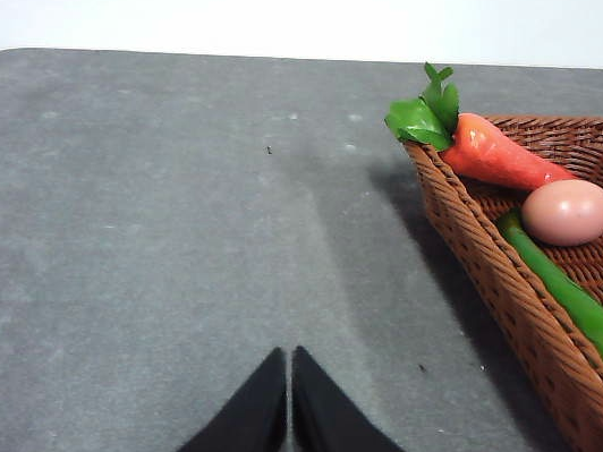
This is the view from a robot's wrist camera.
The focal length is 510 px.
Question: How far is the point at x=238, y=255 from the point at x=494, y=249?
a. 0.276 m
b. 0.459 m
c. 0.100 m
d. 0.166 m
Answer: d. 0.166 m

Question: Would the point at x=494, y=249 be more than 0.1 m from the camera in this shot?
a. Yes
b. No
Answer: a. Yes

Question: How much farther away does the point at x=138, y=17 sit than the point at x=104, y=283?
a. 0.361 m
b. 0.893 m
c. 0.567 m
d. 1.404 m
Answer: a. 0.361 m

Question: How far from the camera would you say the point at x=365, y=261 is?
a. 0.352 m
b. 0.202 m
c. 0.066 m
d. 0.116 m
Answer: a. 0.352 m

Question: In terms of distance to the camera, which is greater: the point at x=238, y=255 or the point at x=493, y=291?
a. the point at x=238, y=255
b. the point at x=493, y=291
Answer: a. the point at x=238, y=255

